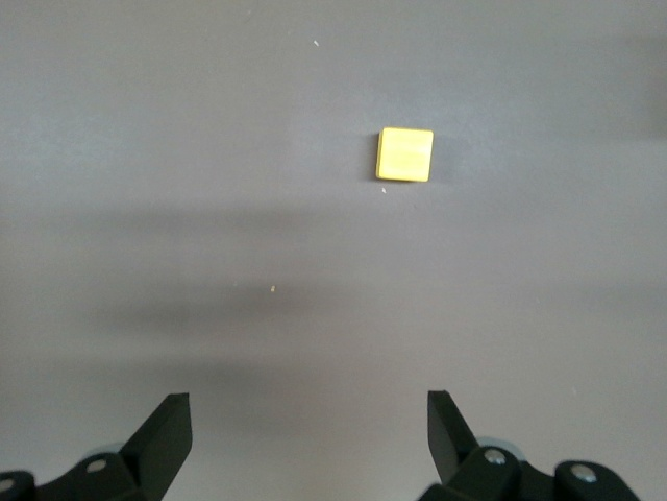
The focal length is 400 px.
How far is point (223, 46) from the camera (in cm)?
42.6
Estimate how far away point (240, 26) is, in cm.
42.2
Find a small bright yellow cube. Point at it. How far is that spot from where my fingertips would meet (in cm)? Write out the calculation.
Where the fingertips would meet: at (309, 399), depth ≈ 16.4 cm
Small bright yellow cube: at (403, 148), depth ≈ 39.2 cm
Forward = object depth − fingertip depth = 39.2 − 16.4 = 22.8 cm
Right of the fingertips ≈ 7.7 cm
Down from the fingertips ≈ -16.0 cm
Total distance = √(forward² + right² + down²) = √(22.8² + 7.7² + (-16.0)²) = 28.9 cm
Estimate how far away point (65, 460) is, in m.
0.525
